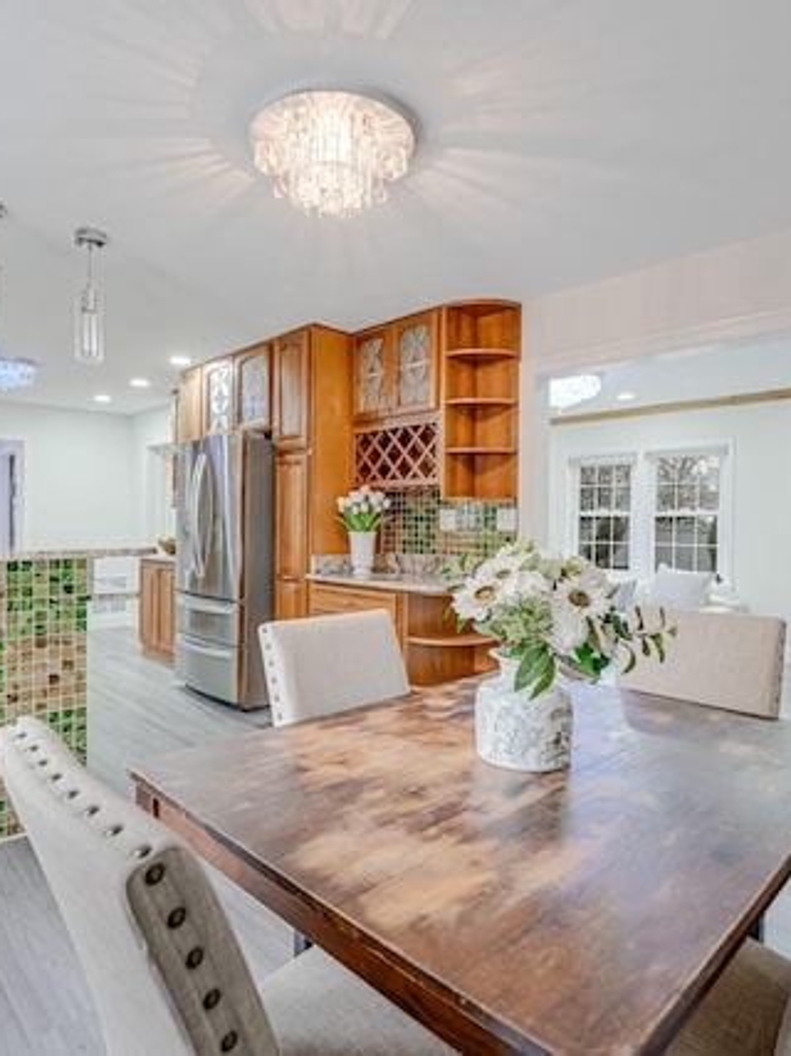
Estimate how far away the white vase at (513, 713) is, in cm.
129.1
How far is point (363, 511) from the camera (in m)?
4.191
